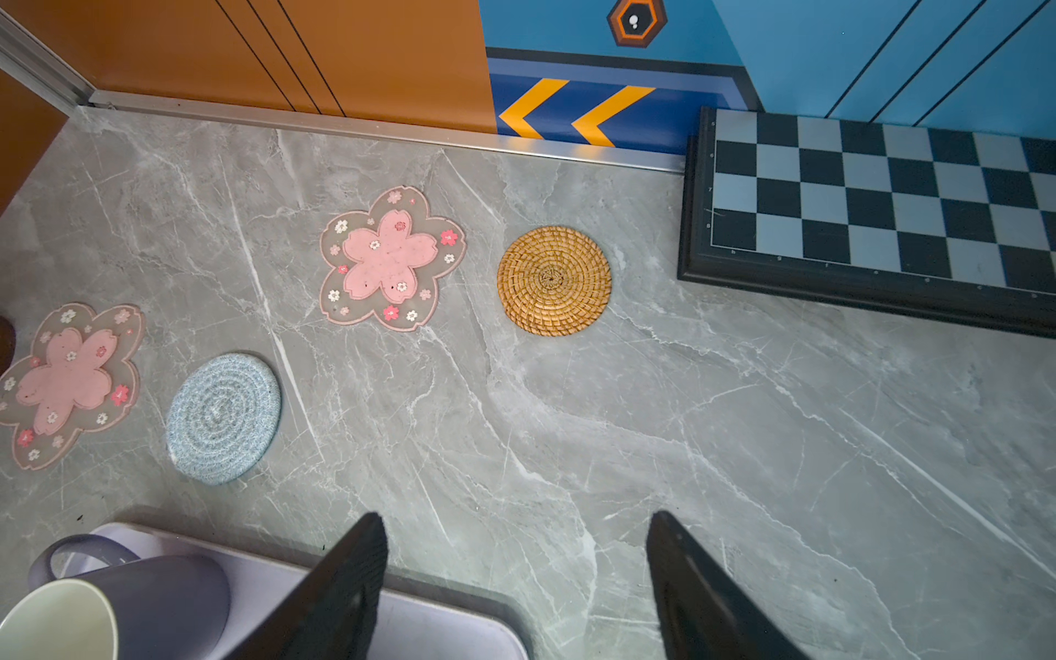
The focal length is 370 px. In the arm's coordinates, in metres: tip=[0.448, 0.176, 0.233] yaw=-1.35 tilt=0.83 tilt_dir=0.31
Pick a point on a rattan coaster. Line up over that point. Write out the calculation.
Rattan coaster: pixel (553, 279)
Where the gripper would land: (539, 488)
Offset right in the image: about 0.019 m
Offset up in the image: about 0.170 m
Image right, in the arm's axes = (cos(yaw), sin(yaw)) = (cos(-1.35), sin(-1.35)) = (0.219, -0.976)
Image up, in the arm's axes = (-sin(yaw), cos(yaw)) = (0.976, 0.219)
Move = offset right * image right + offset up * image up = 0.019 * (0.219, -0.976) + 0.170 * (0.976, 0.219) = (0.170, 0.019) m
Goal = tip + move = (0.448, 0.176) + (0.170, 0.019) = (0.618, 0.195) m
Distance to move = sqrt(0.170^2 + 0.019^2) = 0.171 m
Lined up already (within 0.02 m)? 0.171 >= 0.02, so no
